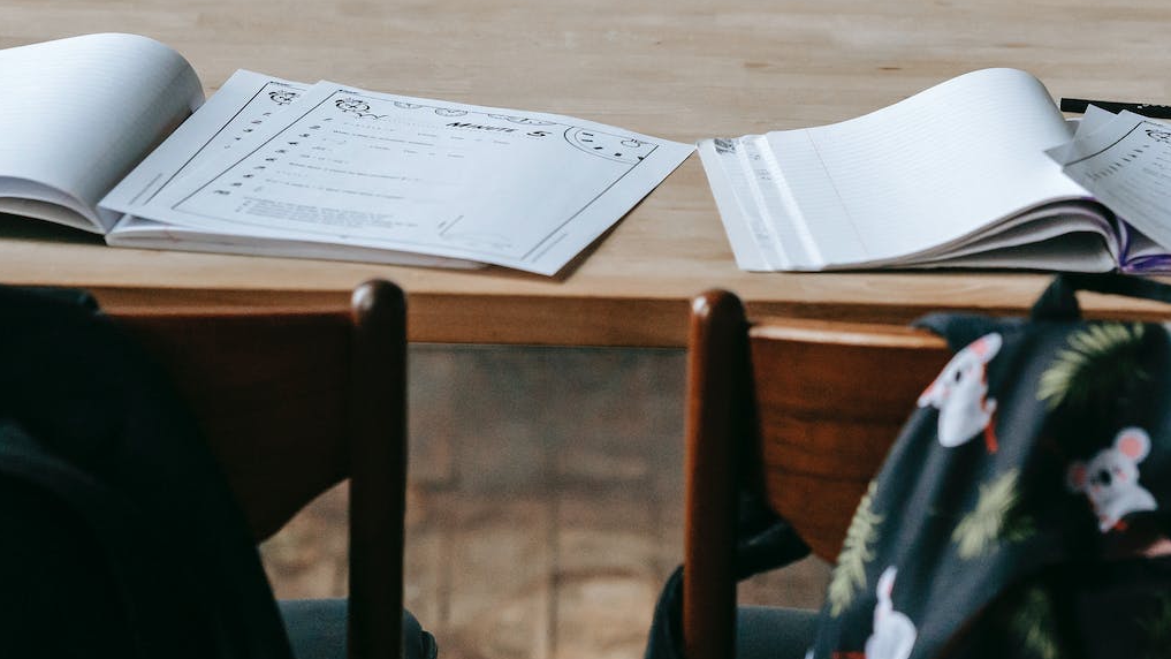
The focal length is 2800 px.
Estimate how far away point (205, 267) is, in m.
1.204
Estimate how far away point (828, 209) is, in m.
1.254
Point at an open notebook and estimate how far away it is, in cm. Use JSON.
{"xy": [220, 160], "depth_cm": 128.4}
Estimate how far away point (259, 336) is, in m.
1.024
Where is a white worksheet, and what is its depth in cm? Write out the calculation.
Location: (388, 177)
Edges: (131, 173), (693, 151)
Size in pixels = √((693 − 131)² + (173 − 151)²) = 562 px
Actual size ≈ 25.6 cm
Distance from the camera = focal length × actual size ÷ size in pixels = 2800 × 25.6 ÷ 562 = 127.5 cm
